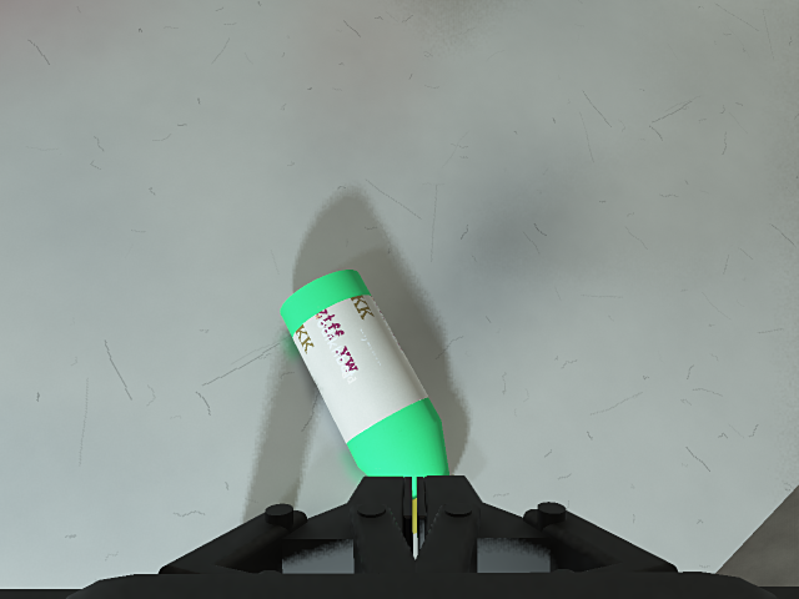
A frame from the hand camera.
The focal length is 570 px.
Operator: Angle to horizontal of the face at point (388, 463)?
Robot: Approximately 43°
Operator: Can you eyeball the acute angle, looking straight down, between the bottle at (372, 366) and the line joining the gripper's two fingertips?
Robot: Approximately 61°
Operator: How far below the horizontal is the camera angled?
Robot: Approximately 66°
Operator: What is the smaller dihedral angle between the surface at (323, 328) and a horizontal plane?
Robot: Approximately 28°
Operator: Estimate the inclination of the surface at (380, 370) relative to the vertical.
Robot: Approximately 82°
